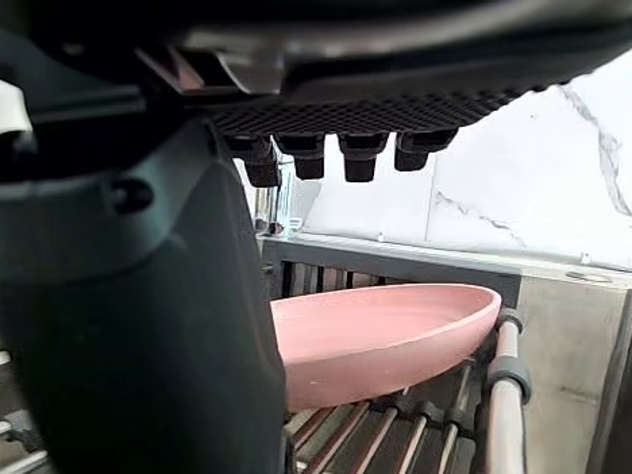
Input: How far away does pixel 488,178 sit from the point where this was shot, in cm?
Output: around 43.1 centimeters
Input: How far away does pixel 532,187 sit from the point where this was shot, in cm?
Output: around 41.4 centimeters
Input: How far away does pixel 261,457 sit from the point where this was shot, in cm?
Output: around 6.3 centimeters
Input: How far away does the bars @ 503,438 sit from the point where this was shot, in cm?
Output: around 8.8 centimeters
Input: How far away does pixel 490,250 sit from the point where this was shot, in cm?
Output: around 43.0 centimeters
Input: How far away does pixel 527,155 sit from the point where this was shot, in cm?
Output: around 41.6 centimeters
